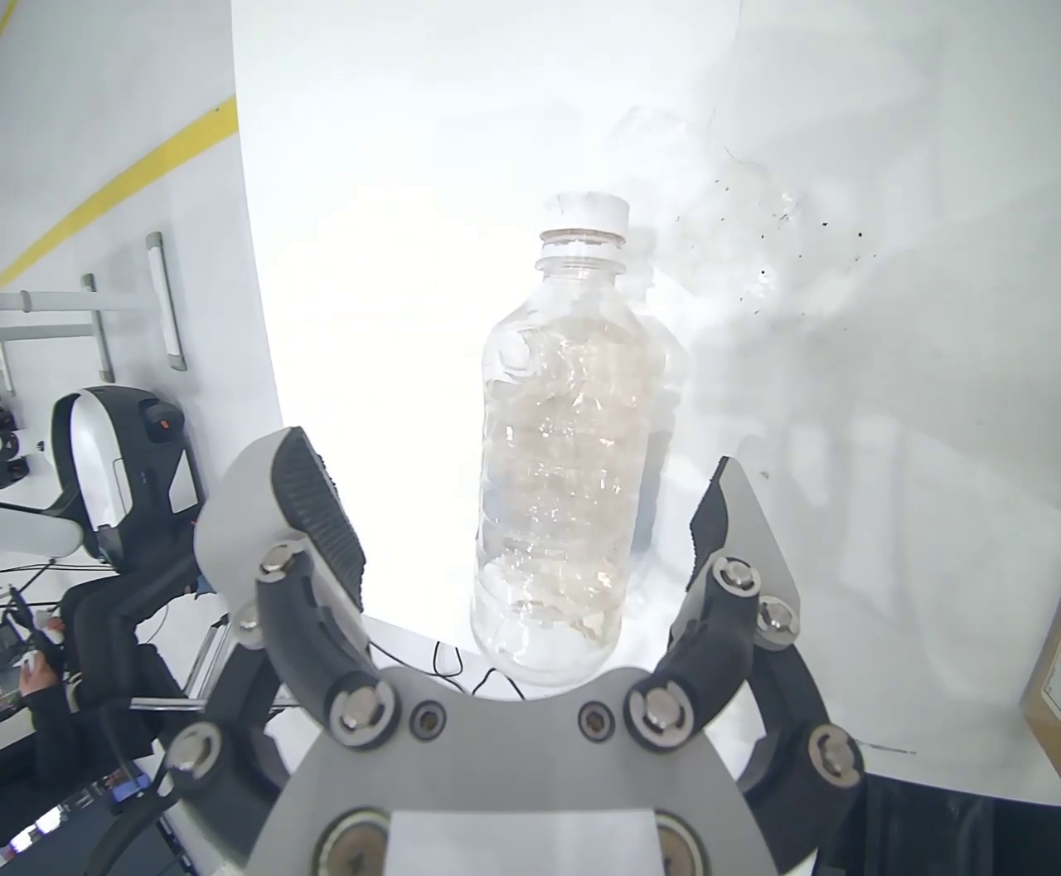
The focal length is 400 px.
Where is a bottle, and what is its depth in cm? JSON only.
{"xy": [565, 430], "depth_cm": 13.7}
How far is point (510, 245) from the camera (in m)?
0.181
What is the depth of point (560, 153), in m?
0.162
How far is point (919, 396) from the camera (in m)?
0.130
